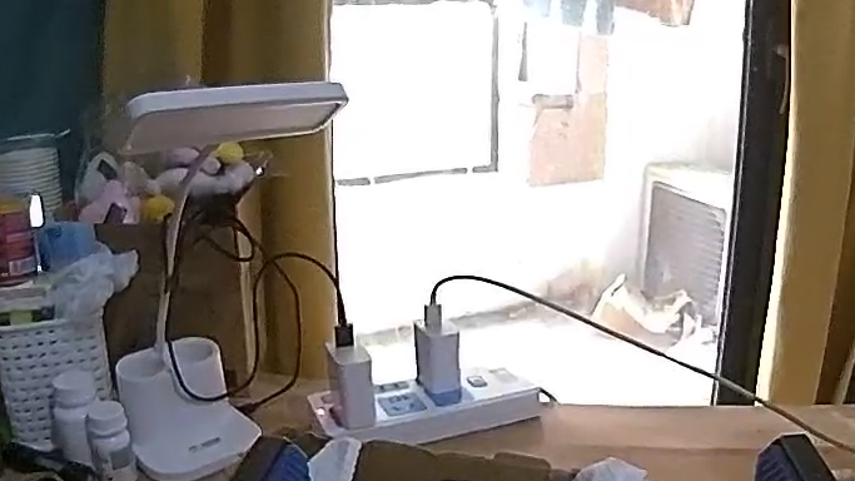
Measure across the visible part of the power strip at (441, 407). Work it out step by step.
Actual size ≈ 18.8 cm
Endpoints: (317, 425), (540, 393)
Size in pixels = sqrt((540 - 317)^2 + (425 - 393)^2) = 225 px
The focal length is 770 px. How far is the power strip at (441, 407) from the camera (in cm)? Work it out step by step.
Distance from the camera = focal length * actual size / size in pixels = 770 * 18.8 / 225 = 64.3 cm
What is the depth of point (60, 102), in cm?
69.0
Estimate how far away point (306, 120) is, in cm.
47.9
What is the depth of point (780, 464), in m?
0.107
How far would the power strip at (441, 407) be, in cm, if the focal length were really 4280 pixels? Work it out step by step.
Distance from the camera = focal length * actual size / size in pixels = 4280 * 18.8 / 225 = 357.6 cm
